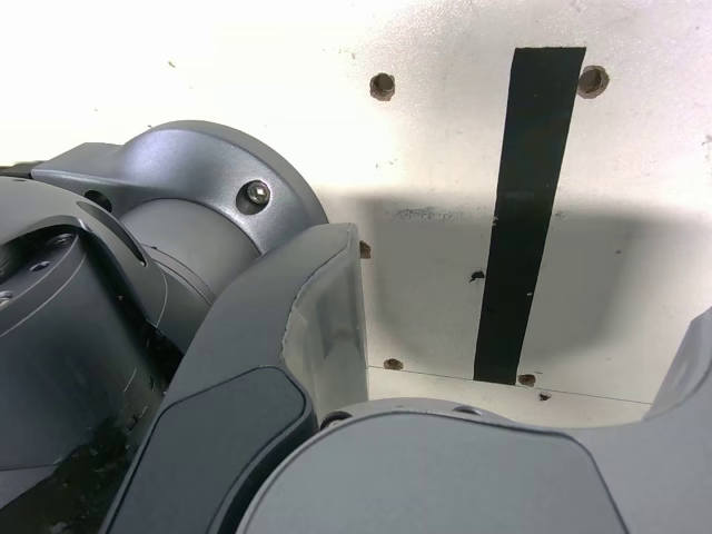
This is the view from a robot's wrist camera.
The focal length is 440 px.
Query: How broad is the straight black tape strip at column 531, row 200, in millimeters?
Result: 20 millimeters
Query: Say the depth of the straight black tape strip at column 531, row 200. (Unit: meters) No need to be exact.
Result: 0.16 meters
